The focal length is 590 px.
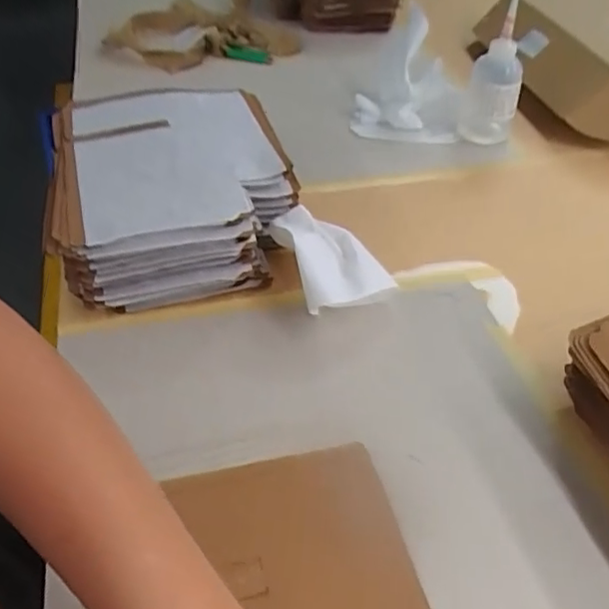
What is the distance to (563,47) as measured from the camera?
0.75m

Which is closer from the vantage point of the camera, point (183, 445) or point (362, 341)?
point (183, 445)

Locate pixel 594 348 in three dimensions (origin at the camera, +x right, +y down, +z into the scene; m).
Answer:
(0.199, 0.031, 0.404)

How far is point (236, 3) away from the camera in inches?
34.83

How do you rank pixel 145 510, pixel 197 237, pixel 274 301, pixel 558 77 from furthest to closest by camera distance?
pixel 558 77
pixel 274 301
pixel 197 237
pixel 145 510

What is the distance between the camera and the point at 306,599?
0.36 metres

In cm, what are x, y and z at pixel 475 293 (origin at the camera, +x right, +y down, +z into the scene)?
(15.6, -1.0, 53.7)

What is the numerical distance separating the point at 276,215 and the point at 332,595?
0.31 metres

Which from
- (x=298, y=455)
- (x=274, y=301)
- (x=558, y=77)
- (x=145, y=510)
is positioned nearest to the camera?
(x=145, y=510)

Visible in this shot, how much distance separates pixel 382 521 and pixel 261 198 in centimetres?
28.4

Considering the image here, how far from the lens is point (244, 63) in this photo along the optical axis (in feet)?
2.83

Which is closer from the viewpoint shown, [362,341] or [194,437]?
[194,437]

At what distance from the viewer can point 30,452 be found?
0.856ft

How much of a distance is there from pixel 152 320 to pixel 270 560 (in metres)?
0.22

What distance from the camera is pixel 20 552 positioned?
44.8 cm

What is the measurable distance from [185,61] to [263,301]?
438mm

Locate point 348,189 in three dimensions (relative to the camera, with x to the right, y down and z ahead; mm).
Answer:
(49, -126, 645)

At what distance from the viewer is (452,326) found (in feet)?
1.68

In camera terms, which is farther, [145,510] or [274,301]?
[274,301]

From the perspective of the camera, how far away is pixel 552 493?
38.5cm

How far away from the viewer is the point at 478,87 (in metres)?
0.67

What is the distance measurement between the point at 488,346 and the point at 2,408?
37.3cm

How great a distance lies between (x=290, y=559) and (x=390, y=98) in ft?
1.88
